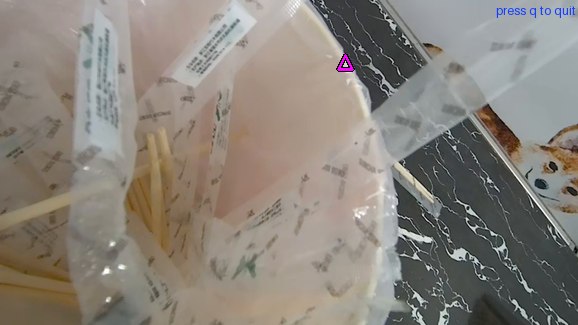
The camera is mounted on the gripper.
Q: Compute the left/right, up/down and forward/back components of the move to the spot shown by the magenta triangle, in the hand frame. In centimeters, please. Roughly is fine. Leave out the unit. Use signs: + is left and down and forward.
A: [-2, -4, 8]
